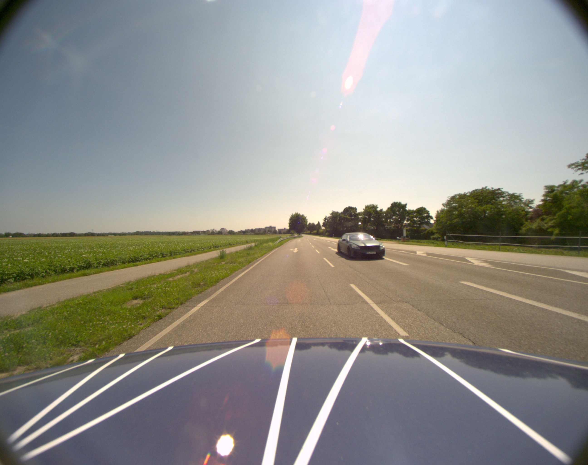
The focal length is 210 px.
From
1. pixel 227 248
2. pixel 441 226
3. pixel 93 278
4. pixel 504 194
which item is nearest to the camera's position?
pixel 93 278

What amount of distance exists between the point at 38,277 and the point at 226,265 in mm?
7353

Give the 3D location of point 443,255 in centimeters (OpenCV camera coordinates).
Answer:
(870, 124, 1213)

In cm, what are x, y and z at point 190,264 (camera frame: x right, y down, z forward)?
(-613, 174, 1207)

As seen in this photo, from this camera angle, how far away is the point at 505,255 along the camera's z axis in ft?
43.6

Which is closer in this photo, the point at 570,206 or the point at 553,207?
the point at 570,206

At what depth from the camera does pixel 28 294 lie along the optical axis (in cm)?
661

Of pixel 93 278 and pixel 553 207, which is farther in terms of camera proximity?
pixel 553 207

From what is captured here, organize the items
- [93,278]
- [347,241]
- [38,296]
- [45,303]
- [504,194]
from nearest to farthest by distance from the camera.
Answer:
[45,303] → [38,296] → [93,278] → [347,241] → [504,194]

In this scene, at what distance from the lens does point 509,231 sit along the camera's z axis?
46040 mm

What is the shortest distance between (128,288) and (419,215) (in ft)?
297

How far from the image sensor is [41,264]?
9426mm

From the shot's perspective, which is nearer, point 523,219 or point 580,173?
point 580,173

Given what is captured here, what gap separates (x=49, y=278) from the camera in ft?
28.9

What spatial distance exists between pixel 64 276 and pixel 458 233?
78633 mm

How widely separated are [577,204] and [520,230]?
1445 centimetres

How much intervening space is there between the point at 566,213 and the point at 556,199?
14.5 feet

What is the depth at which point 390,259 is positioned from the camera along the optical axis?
37.8 ft

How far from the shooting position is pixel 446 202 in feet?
199

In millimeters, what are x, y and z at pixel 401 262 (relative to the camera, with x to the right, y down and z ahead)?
(5410, 1392, 10471)

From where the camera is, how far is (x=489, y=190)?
55.1 meters

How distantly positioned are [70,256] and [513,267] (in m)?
22.9

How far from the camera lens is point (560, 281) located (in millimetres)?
6138
